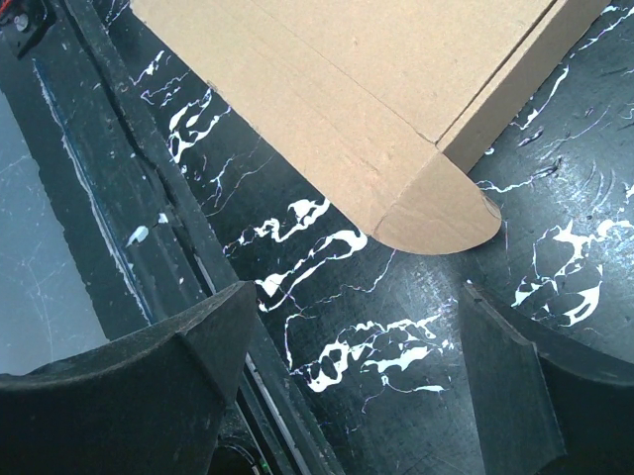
How far should I advance the hand so its fingertips are level with the cardboard at [379, 86] (cm)? Just the number. Answer: 13.1
Is the cardboard at [379, 86] further left than the gripper is? Reply YES or NO. Answer: NO
